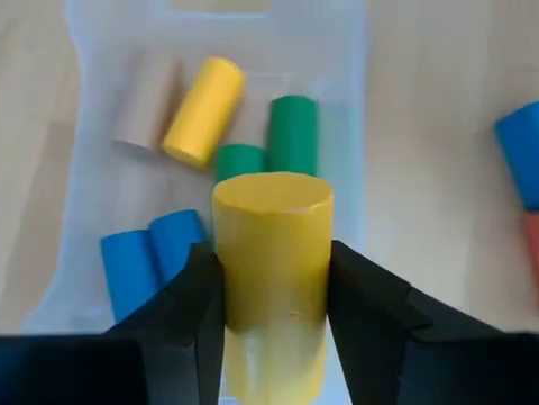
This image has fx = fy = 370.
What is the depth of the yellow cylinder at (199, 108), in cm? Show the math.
Actual size ≈ 2.9 cm
Edges: (183, 100), (228, 122)
Size in the image = √((228 - 183)² + (122 - 100)²) = 50 px
Depth = focal length × actual size / size in the image = 370 × 2.9 / 50 = 21.5 cm
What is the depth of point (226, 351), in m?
0.099
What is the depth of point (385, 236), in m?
0.228
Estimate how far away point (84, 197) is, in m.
0.239
